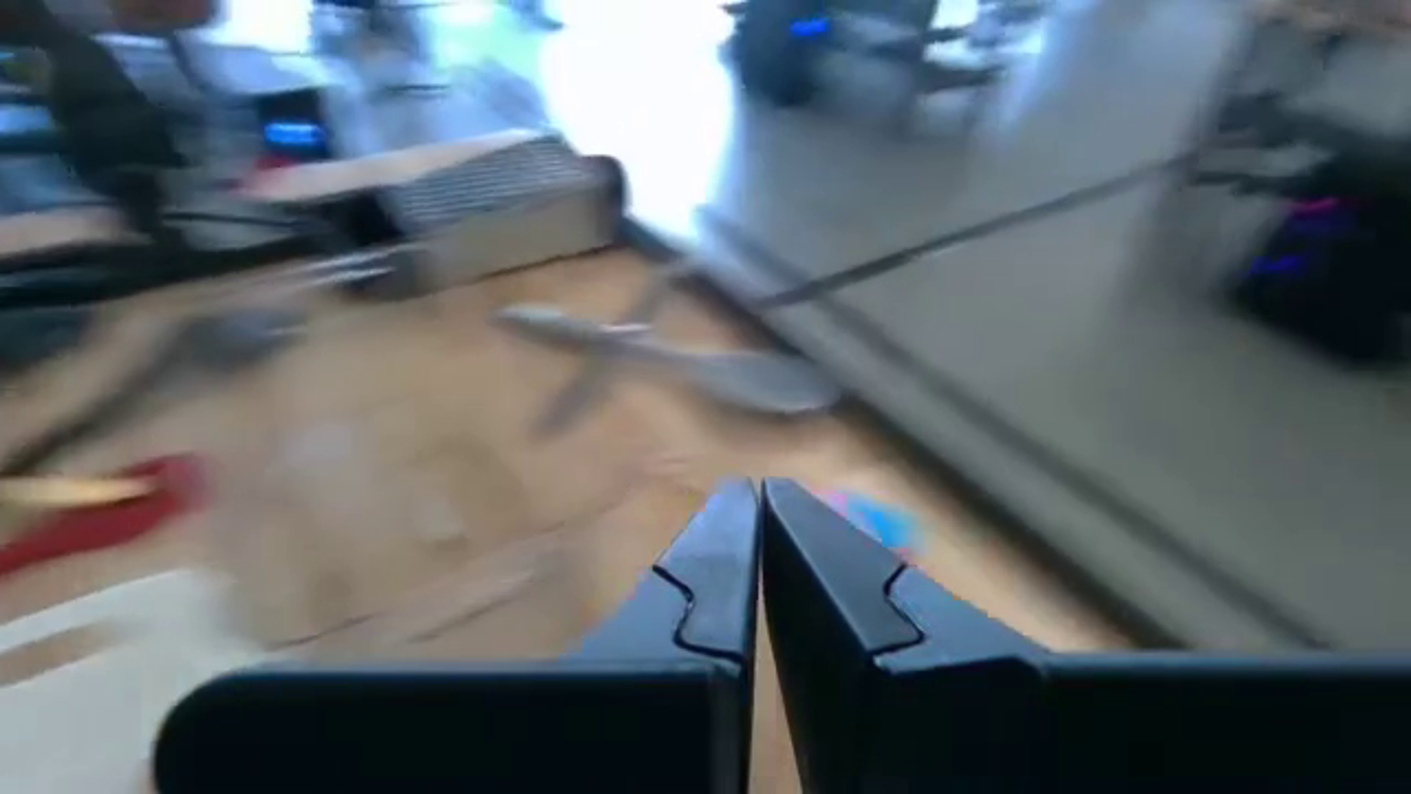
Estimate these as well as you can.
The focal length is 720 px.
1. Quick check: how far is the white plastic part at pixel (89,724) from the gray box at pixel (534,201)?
17.4 inches
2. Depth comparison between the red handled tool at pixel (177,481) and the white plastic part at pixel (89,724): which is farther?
The red handled tool
